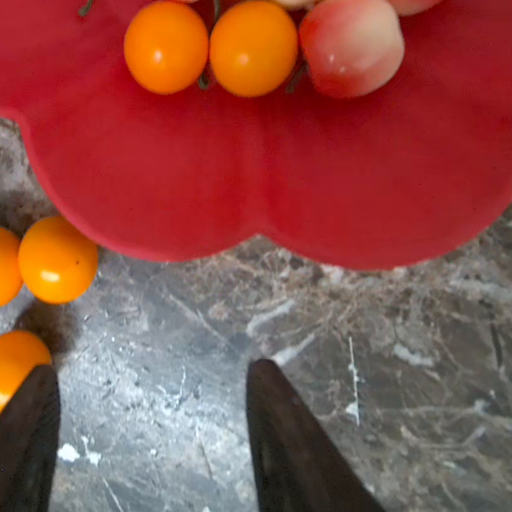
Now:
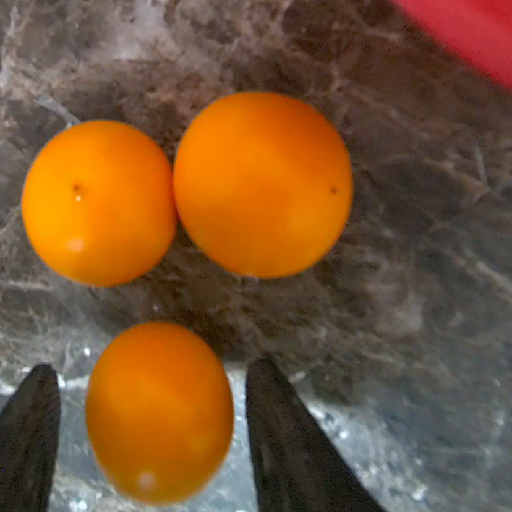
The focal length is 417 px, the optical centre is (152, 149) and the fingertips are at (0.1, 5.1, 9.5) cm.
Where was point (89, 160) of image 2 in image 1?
out of view
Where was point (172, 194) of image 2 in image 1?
[18, 263]
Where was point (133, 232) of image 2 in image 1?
[3, 282]
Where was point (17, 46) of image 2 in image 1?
out of view
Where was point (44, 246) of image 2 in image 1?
out of view
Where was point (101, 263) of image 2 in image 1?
out of view
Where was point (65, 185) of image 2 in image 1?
out of view
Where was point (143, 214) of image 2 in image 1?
[7, 273]
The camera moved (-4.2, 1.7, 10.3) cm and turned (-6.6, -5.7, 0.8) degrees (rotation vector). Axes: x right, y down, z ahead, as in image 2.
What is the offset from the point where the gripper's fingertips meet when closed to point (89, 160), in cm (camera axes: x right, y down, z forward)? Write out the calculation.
Match in image 1: out of view, so can't triangulate
Estimated depth ≈ 7.9 cm
Right of the camera = (x − centre x) × depth ÷ focal length = (89 − 152) × 7.9 ÷ 417 = -1.2 cm
Down from the camera = (y − centre y) × depth ÷ focal length = (160 − 149) × 7.9 ÷ 417 = 0.2 cm
Offset = (right, down, depth) − fingertips = (-1.2, 0.2, 7.9) − (0.1, 5.1, 9.5) = (-1.3, -4.9, -1.6) cm
If I closed now, would that point be between the fingertips? no
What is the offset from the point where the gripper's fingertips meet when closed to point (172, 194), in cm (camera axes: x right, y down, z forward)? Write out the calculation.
Match in image 1: (18, 263)
Lens distortion: small
With the camera's turn undone = (18, 263) rotated by (6.6, 5.7, -0.8) degrees = (66, 212)
Parallax in x = 66 − 172 = -106 px
Pixels from centre = 66 − 152 = -86 px
Depth = (focal length × move right − pixels from centre × move ahead) ÷ parallax = (417 × (-4.2) − (-86) × 10.3) ÷ (-106) = (-1751.4 − (-885.8)) ÷ (-106) = -865.6 ÷ (-106) = 8.2 cm
Right of the camera = (x − centre x) × depth ÷ focal length = (172 − 152) × 8.2 ÷ 417 = 0.4 cm
Down from the camera = (y − centre y) × depth ÷ focal length = (194 − 149) × 8.2 ÷ 417 = 0.9 cm
Offset = (right, down, depth) − fingertips = (0.4, 0.9, 8.2) − (0.1, 5.1, 9.5) = (0.3, -4.2, -1.3) cm
If I closed now, would that point be between the fingertips? no
